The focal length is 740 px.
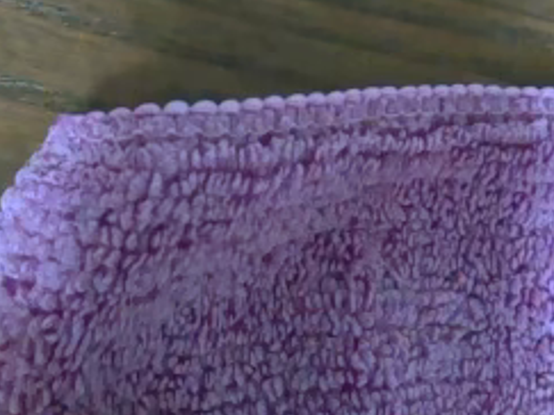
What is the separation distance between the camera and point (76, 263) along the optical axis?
0.091 m

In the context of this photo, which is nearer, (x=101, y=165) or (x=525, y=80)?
(x=101, y=165)

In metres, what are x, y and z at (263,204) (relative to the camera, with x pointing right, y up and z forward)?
(-0.002, 0.000, 0.097)

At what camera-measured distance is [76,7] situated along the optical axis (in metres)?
0.095

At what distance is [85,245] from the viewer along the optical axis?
0.300 feet

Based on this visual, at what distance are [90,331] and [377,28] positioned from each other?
57 mm

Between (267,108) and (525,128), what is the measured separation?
1.48 inches

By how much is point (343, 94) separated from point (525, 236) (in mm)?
33

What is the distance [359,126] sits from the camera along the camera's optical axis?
0.331 ft

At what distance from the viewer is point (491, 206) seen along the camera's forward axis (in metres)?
0.106

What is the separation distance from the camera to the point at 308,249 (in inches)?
3.90

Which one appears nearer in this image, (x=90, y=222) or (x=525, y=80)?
(x=90, y=222)

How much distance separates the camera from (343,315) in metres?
0.099

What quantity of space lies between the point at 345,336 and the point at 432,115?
0.033 meters

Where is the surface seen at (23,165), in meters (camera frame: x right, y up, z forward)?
(-0.032, 0.005, 0.092)

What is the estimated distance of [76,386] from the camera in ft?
0.297

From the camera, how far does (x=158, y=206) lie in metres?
0.094

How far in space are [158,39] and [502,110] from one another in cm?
4.9

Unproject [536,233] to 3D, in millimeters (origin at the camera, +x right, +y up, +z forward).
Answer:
(37, -4, 107)

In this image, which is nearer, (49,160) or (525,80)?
(49,160)
